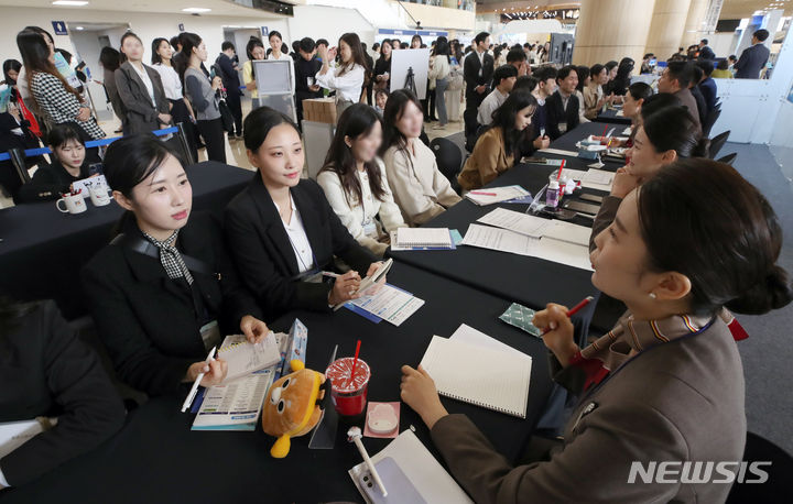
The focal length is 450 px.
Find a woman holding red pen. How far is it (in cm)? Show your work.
Position in the image: (500, 142)
Edges: (468, 189), (531, 94)
Span in pixels = √((531 − 468)² + (189 − 94)²) = 114 px
Physical span ≈ 59.6 cm
Depth = focal length × physical span / span in pixels = 450 × 59.6 / 114 = 235.3 cm
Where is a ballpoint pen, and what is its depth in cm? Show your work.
Position in the image: (197, 382)
Edges: (182, 412), (215, 347)
Span in pixels = √((215 − 182)² + (412 − 347)²) = 73 px
Physical span ≈ 13.2 cm
Depth = focal length × physical span / span in pixels = 450 × 13.2 / 73 = 81.4 cm
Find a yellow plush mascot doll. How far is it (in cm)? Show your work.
Position in the image: (292, 406)
Edges: (273, 456), (307, 370)
Span in pixels = √((307 − 273)² + (456 − 370)²) = 92 px
Physical span ≈ 16.0 cm
Depth = focal length × physical span / span in pixels = 450 × 16.0 / 92 = 78.3 cm
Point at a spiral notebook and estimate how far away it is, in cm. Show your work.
Position in the image: (479, 374)
Edges: (424, 354), (528, 392)
Span in pixels = √((528 − 424)² + (392 − 354)²) = 111 px
Physical span ≈ 22.6 cm
Depth = focal length × physical span / span in pixels = 450 × 22.6 / 111 = 91.6 cm
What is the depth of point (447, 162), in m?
2.523
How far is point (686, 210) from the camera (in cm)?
61.3
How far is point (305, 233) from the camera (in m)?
1.442
